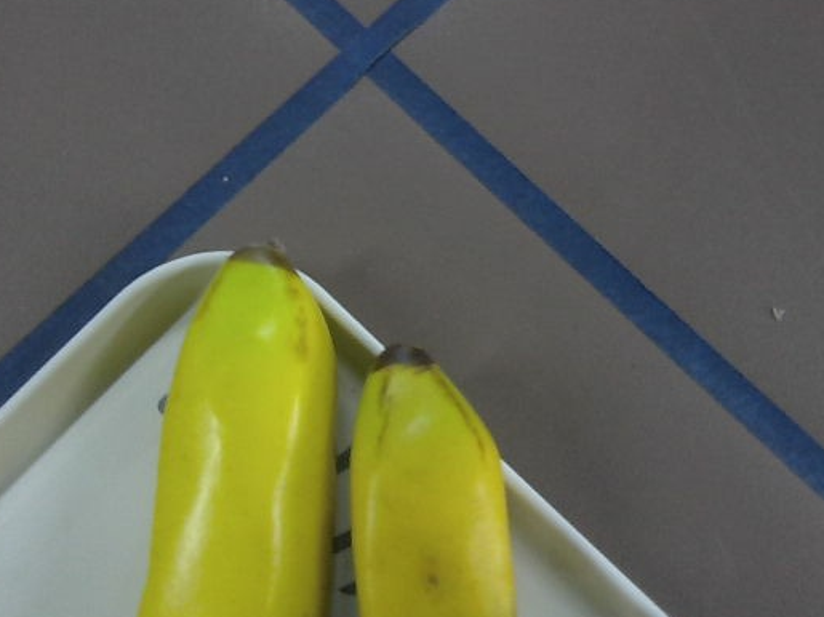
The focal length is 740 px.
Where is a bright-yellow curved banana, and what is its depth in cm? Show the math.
Position in the image: (242, 533)
Edge pixels: (161, 446), (333, 463)
Size in pixels = √((333 - 161)² + (463 - 446)²) = 173 px
Actual size ≈ 3.4 cm
Distance from the camera = focal length · actual size / size in pixels = 740 · 3.4 / 173 = 14.5 cm
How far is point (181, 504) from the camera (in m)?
0.139
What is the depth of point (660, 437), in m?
0.185
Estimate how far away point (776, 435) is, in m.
0.186
